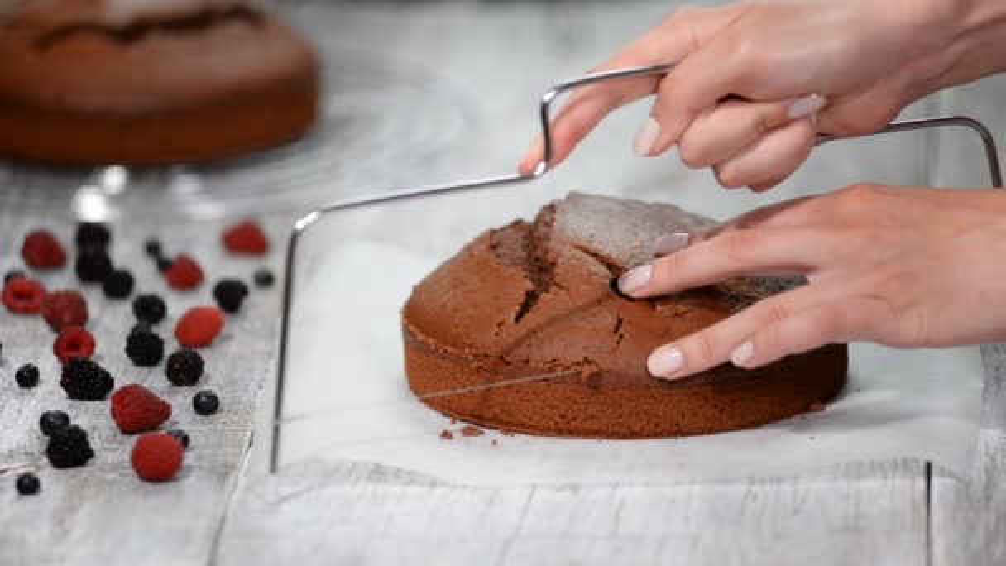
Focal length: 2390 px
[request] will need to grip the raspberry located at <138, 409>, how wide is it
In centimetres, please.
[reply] 2 cm.
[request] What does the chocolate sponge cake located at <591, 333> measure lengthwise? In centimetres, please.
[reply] 19 cm.
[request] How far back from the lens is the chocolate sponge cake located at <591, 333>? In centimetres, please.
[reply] 103 cm.
